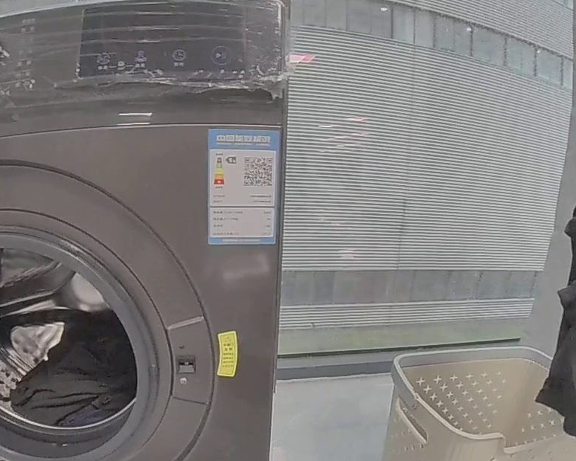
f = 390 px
Depth of the spot at (254, 417) from the viewer (centimeters)? Return JSON. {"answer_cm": 41.9}
Is the spot at (318, 187) nearer to the point the photo was taken from than the spot at (129, 21)? Return JSON. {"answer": false}
Which would the camera see as farther away: the spot at (110, 22) or the spot at (221, 424)? Return JSON. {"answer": "spot at (221, 424)"}
From the spot at (318, 187), how far is the spot at (123, 250) (centimeters)? Return JSON. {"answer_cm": 87.1}
Give me the direct distance from the spot at (155, 252) to the spot at (254, 417). I need it in centimeters. Return JSON. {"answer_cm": 22.6}
I want to know how far the spot at (123, 250) is from the camera. I need it in centimeters. Return JSON. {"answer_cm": 36.8}
From this vantage point, how far off is the spot at (155, 252) (centimeters)? Return JSON. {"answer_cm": 37.2}
